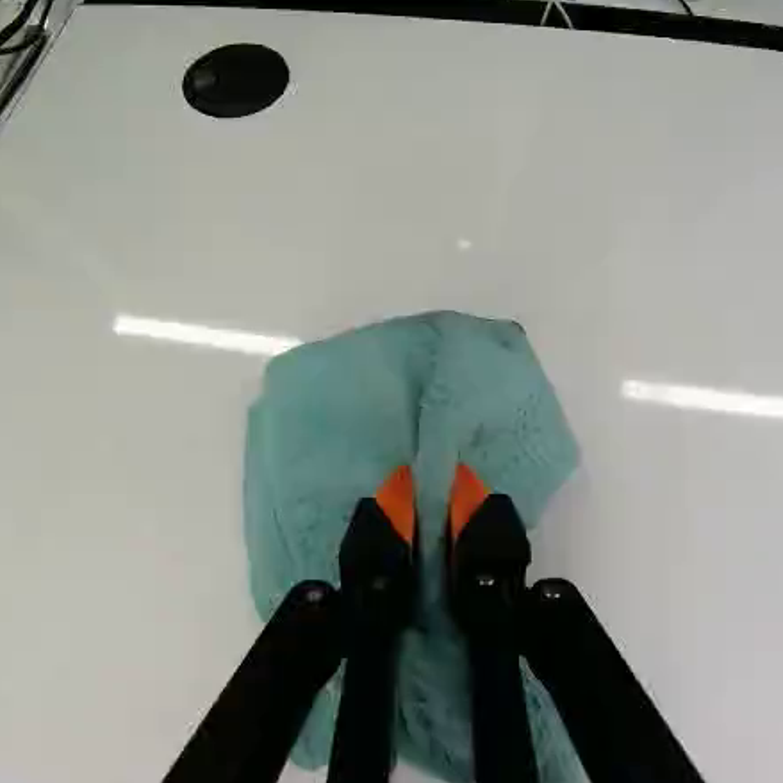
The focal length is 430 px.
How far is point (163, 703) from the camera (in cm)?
19.9
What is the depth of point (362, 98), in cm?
34.3
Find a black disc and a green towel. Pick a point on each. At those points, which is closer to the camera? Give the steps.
Black disc: at (236, 82), depth ≈ 34.8 cm
Green towel: at (332, 412), depth ≈ 18.6 cm
Compare the depths: 18.6 < 34.8
Closer to the camera: green towel
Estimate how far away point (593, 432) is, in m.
0.252
